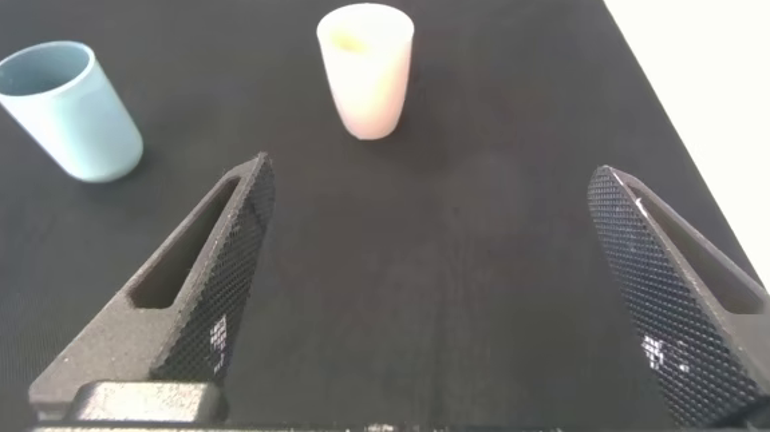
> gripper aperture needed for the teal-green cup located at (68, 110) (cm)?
7.4 centimetres
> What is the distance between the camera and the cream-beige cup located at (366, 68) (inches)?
13.6 inches
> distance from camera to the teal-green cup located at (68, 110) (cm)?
32.4 centimetres
